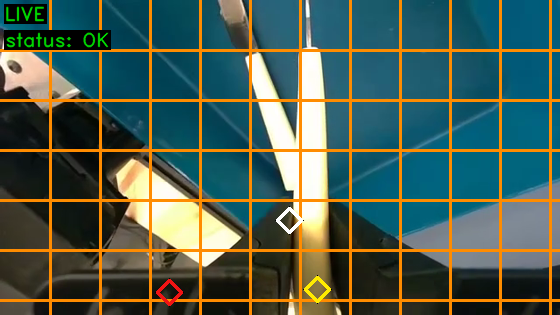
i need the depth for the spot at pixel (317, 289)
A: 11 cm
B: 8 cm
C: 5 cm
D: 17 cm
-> B
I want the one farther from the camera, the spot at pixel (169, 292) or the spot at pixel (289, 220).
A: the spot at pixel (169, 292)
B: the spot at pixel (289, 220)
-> B
